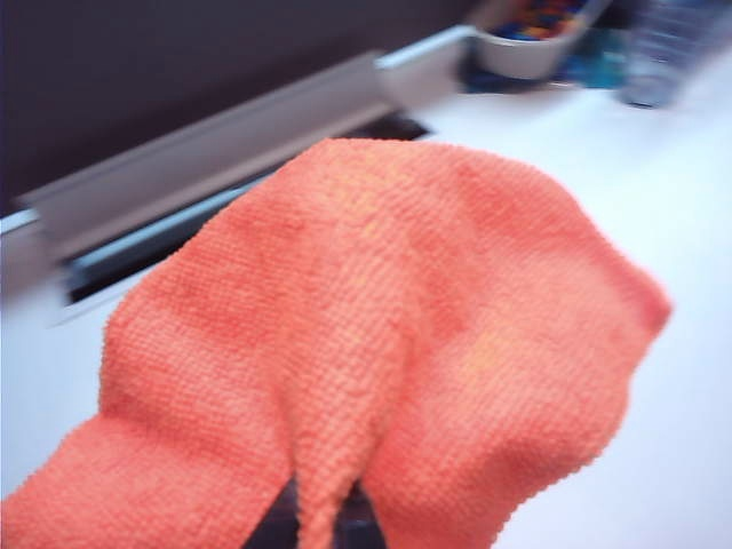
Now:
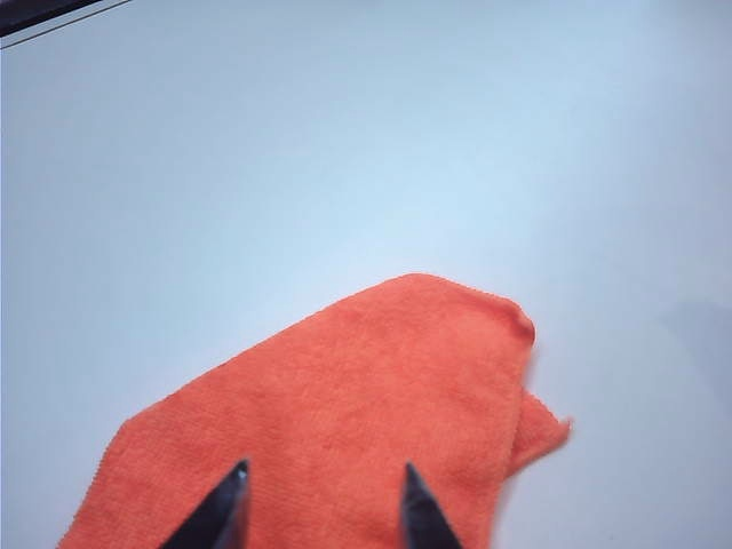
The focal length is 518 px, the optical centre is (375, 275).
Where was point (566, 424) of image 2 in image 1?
out of view
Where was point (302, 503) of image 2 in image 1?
out of view
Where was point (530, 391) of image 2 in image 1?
out of view
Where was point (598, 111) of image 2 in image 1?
out of view
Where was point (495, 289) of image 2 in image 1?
out of view
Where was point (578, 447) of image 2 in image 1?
out of view
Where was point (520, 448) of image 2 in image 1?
out of view
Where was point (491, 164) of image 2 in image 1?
out of view
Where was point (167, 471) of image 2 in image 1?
out of view
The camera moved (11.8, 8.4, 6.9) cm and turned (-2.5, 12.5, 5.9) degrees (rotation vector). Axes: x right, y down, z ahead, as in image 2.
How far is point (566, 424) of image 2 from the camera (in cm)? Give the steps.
Same point in image 1: out of view, so can't triangulate
Depth by eye ≈ 21.3 cm
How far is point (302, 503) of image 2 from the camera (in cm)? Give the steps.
Same point in image 1: out of view, so can't triangulate
Depth by eye ≈ 18.1 cm
